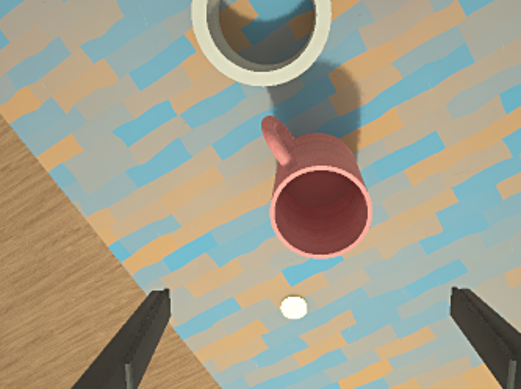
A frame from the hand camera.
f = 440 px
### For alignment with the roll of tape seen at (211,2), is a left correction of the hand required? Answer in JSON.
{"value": true}

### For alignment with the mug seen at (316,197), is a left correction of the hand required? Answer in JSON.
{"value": false}

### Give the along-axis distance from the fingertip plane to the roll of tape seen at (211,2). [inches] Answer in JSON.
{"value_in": 7.5}

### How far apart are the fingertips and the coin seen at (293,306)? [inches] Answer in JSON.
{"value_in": 11.5}

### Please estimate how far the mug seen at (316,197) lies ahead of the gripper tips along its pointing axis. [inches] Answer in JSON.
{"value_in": 9.3}

